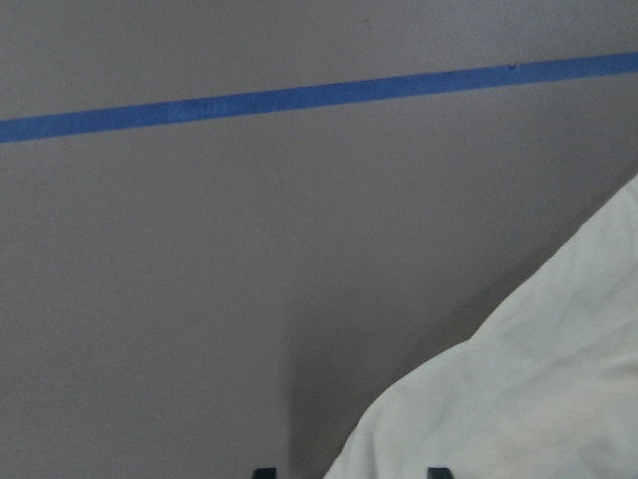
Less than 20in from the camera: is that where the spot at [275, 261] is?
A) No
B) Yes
B
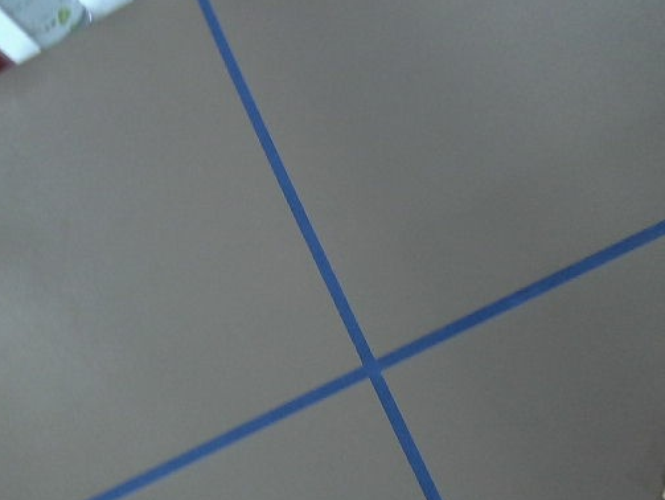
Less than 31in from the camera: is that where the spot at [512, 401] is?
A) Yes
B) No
A
